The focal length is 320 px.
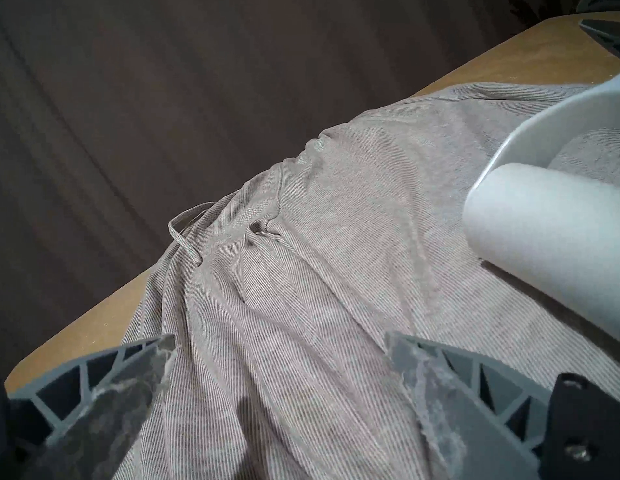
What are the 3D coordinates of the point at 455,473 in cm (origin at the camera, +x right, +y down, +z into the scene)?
(3.6, 5.5, 6.7)

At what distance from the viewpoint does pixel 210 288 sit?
0.269m

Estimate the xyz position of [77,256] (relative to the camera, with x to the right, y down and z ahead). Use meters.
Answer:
(-0.828, 0.056, 1.017)

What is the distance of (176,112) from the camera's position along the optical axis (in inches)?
38.19

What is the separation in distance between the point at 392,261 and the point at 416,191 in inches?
2.89

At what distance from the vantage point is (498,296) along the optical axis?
0.408 feet

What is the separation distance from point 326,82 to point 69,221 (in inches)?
39.16

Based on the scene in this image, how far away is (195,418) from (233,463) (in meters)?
0.035

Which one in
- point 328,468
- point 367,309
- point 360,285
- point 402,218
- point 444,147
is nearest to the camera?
point 328,468

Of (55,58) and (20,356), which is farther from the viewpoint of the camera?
(20,356)

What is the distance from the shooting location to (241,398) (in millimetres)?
144

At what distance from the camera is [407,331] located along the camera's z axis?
0.131 m

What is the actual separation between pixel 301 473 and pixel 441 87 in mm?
483

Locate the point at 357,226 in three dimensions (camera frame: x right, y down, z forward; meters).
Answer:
(0.035, -0.010, 0.232)

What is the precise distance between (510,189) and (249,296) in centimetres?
16.8

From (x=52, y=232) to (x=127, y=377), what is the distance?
123.0cm

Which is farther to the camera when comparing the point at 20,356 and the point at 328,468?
the point at 20,356

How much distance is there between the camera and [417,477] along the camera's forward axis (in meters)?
0.082

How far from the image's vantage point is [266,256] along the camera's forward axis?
22.7cm

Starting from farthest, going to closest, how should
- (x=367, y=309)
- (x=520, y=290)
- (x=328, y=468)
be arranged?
(x=367, y=309), (x=520, y=290), (x=328, y=468)

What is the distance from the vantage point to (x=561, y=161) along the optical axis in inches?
6.60

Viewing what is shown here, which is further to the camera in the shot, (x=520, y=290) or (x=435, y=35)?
(x=435, y=35)

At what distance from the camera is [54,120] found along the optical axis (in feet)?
2.865
